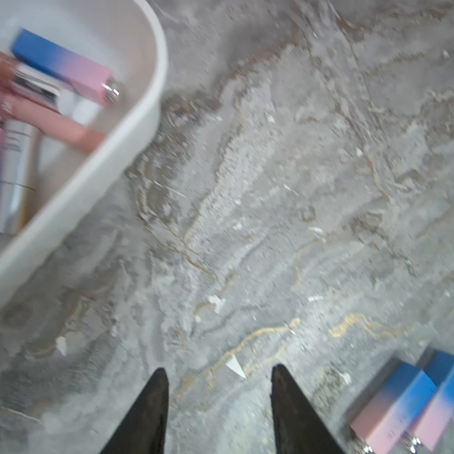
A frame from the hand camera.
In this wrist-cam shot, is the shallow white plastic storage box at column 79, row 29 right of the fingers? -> Nope
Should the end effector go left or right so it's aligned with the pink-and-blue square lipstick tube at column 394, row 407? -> Easy: right.
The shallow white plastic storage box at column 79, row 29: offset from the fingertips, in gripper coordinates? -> It's 11.0 cm to the left, 13.1 cm up and 18.2 cm forward in the gripper's frame.
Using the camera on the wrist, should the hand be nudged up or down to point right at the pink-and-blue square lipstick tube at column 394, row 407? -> Down, in the image.
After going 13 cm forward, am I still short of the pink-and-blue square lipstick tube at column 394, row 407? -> Nope
